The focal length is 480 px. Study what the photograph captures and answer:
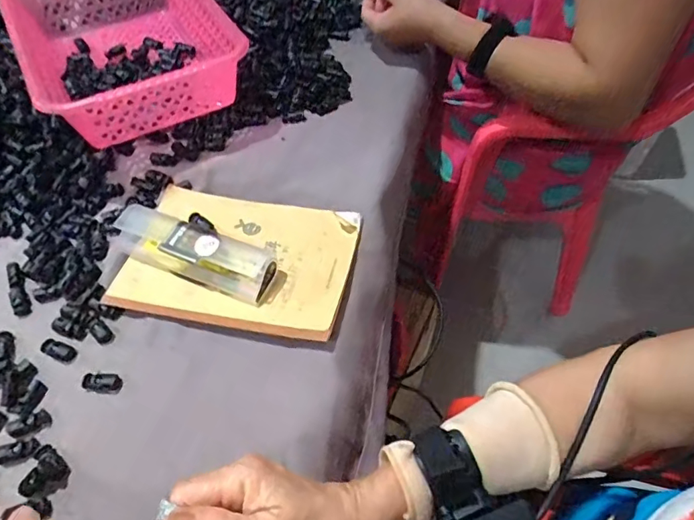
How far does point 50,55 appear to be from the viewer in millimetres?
596

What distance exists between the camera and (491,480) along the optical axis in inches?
12.78

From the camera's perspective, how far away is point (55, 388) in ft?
1.308

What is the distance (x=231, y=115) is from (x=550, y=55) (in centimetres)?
42.7

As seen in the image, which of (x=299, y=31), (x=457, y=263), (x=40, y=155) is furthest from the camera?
(x=457, y=263)

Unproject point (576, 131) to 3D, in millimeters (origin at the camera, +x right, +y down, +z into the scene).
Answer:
(320, -180, 666)

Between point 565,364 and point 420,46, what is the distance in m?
0.495

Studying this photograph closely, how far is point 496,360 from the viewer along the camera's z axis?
1036mm

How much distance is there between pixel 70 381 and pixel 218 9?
0.418 meters

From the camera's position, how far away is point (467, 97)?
2.495 feet

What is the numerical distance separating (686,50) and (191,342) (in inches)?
28.72

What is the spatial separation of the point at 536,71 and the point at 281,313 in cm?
53.4

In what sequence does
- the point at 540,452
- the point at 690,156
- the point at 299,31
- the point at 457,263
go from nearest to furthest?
the point at 540,452 → the point at 299,31 → the point at 457,263 → the point at 690,156

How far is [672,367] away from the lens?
31.6cm

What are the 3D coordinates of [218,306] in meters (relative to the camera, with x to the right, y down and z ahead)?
(-0.114, 0.041, 0.431)

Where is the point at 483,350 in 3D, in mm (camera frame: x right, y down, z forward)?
(290, 194, 1024)

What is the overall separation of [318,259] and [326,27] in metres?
0.403

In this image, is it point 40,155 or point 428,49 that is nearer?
point 40,155

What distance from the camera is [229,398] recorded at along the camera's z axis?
15.78 inches

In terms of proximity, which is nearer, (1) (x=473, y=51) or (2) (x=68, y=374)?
(2) (x=68, y=374)

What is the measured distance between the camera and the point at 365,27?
69.0cm

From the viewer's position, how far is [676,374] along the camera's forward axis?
31.2cm

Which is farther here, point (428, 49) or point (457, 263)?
point (457, 263)
